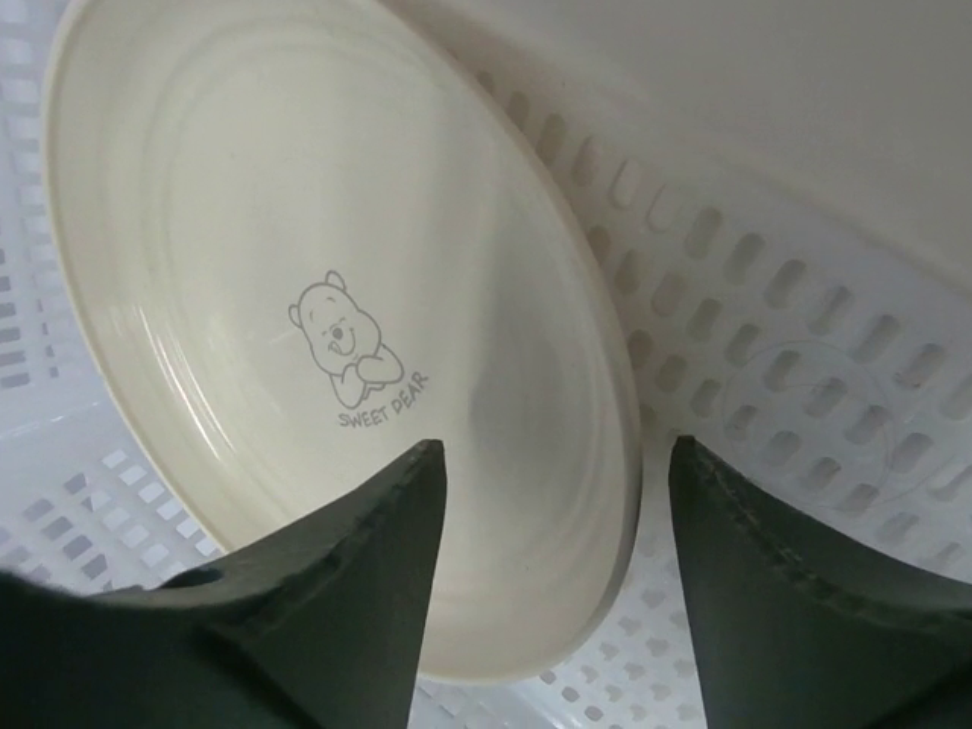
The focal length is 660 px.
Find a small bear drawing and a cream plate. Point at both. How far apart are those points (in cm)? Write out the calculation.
Small bear drawing: pixel (348, 337), depth ≈ 19.1 cm
Cream plate: pixel (225, 227), depth ≈ 19.6 cm
Gap across the image ≈ 5.1 cm
Depth gap = 19.6 - 19.1 = 0.5 cm
Total distance = √(gap across the image² + depth gap²) = √(5.1² + 0.5²) = 5.1 cm
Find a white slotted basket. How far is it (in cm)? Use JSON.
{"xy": [833, 378], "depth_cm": 13.0}
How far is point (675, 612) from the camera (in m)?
0.180
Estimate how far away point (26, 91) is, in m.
0.175
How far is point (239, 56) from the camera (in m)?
0.159
